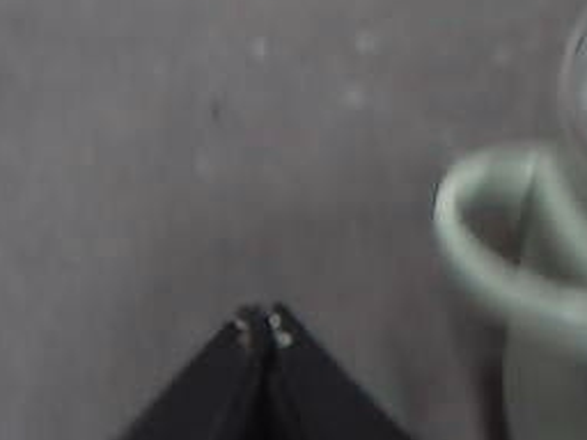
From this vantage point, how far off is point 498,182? Point 498,182 appears at a camera distance of 28.0 centimeters.
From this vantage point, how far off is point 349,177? Point 349,177 appears at a camera distance of 50.8 centimeters.
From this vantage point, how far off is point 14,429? Point 14,429 appears at a camera distance of 37.1 centimeters.
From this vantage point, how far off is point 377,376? Point 377,376 appears at a camera distance of 39.3 centimeters.
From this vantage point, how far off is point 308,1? Point 308,1 appears at a camera distance of 69.1 centimeters.
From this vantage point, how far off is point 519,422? Point 519,422 appears at a camera distance of 31.8 centimeters.
